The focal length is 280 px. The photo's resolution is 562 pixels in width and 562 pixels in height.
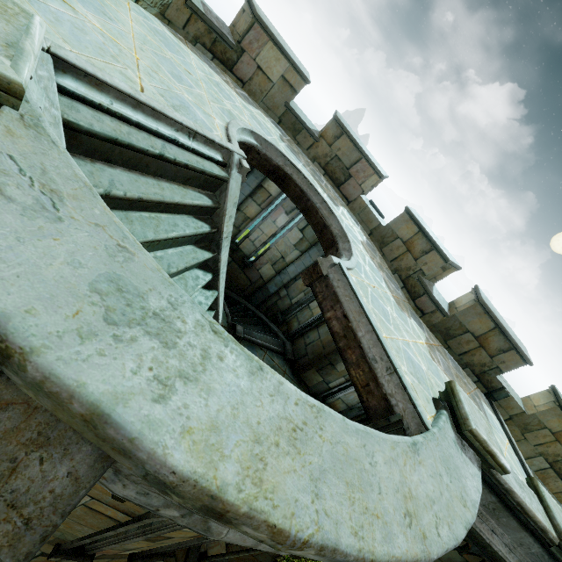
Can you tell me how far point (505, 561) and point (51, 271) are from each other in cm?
791

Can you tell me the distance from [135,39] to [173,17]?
257 centimetres

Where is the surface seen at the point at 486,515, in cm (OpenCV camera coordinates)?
(356, 404, 485)

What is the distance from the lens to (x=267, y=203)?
10289 millimetres

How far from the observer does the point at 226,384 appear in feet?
5.07

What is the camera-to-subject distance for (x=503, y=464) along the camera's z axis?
12.8ft

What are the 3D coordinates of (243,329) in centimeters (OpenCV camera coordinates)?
(-119, 156, 898)

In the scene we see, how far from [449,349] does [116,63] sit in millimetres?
8987

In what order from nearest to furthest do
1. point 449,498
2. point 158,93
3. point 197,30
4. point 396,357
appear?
1. point 449,498
2. point 158,93
3. point 396,357
4. point 197,30

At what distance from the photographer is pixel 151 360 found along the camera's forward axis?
1313 millimetres

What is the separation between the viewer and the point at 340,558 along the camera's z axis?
4.87ft

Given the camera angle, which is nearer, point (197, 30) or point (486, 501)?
point (486, 501)

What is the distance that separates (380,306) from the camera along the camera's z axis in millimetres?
5320

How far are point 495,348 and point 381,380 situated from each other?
562cm

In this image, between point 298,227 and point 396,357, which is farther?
point 298,227

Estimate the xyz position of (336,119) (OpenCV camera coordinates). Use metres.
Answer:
(1.70, -4.91, 8.56)

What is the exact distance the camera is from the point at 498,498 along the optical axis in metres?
4.64

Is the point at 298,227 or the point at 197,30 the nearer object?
the point at 197,30

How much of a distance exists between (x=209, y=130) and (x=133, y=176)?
1.59 metres

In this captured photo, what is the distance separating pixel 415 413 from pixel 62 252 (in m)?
3.91

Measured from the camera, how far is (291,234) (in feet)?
34.6

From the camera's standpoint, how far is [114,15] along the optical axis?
3.87 metres

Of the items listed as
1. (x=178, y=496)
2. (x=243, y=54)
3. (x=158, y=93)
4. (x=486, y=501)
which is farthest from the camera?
(x=243, y=54)
